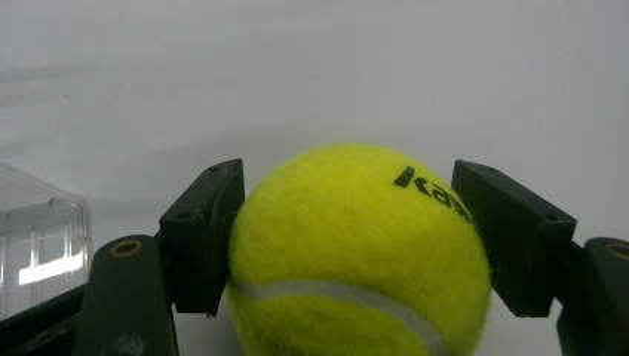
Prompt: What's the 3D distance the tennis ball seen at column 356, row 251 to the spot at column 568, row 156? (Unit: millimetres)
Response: 147 millimetres

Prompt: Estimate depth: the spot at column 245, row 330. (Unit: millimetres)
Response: 68 millimetres

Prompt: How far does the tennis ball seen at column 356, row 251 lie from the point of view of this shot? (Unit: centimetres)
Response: 5.8 centimetres

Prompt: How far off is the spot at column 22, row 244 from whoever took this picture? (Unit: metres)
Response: 0.116 metres

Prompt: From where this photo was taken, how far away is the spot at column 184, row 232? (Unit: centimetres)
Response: 6.8 centimetres

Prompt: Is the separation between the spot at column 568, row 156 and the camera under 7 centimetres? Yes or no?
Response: no

